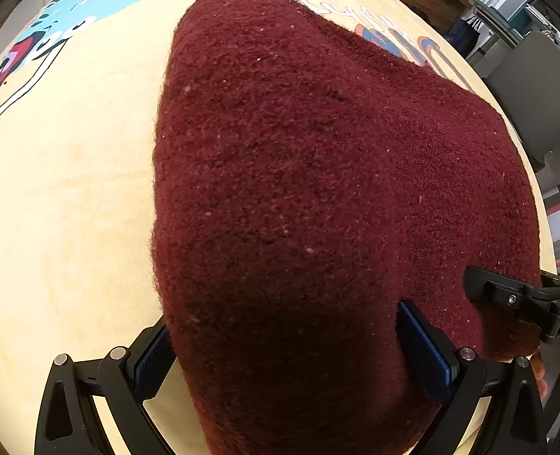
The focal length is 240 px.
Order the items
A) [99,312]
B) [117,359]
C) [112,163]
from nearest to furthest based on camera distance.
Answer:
[117,359]
[99,312]
[112,163]

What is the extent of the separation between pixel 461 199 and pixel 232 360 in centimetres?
16.0

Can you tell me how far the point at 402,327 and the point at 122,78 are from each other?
256 mm

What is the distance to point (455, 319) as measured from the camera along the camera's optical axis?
0.375 feet

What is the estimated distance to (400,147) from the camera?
0.401ft

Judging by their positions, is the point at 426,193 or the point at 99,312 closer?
the point at 99,312

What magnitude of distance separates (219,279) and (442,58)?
0.480 m

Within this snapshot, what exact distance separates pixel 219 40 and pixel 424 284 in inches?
5.87

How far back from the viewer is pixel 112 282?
10.2cm

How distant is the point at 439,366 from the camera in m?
0.058

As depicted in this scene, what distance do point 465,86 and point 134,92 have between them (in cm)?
44.5

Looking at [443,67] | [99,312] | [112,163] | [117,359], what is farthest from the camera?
[443,67]

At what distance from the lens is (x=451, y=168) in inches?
4.96

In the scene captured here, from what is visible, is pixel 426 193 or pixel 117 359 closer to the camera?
pixel 117 359

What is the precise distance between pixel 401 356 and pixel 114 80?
27.0 cm

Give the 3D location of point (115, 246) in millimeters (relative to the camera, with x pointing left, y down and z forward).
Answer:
(90, 10, 107)

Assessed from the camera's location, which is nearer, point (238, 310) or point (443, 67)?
point (238, 310)

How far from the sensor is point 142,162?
0.398ft

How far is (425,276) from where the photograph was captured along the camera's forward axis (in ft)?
0.373

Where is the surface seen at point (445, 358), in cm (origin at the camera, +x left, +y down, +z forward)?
(-5.6, 4.5, 5.8)

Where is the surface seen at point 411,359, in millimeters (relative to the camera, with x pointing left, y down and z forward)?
(-57, 58, 82)

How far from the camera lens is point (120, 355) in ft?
0.206

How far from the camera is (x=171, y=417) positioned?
87mm
